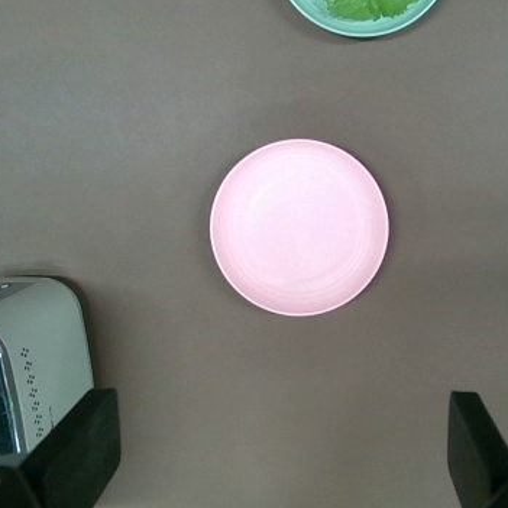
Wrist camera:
the pink plate span across (millimetres) ... 200
farther item, the pink plate vs the toaster ... pink plate
the toaster at (0, 345) → the pink plate at (300, 214) length (millimetres) ... 325
